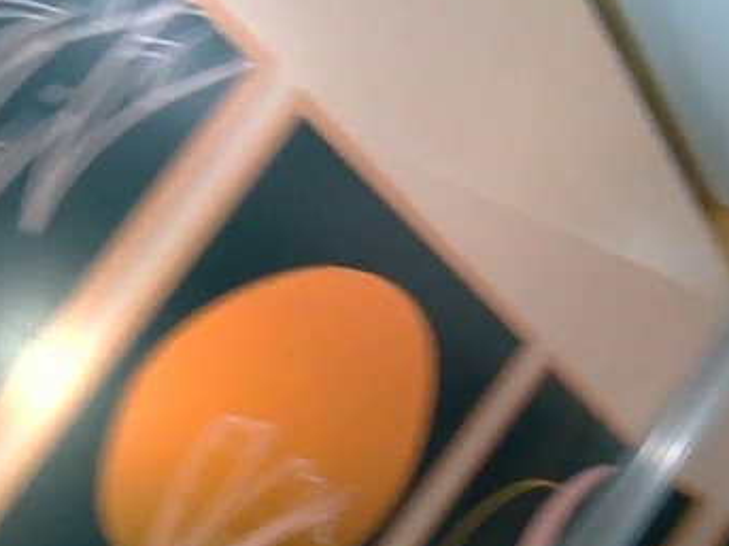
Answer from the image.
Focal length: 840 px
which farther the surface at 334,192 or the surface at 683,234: The surface at 683,234.
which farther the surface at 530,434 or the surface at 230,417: The surface at 530,434.
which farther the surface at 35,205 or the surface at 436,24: The surface at 436,24.
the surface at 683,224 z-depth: 0.781m.
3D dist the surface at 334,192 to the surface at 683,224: 0.400m.
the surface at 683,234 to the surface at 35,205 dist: 0.588m.
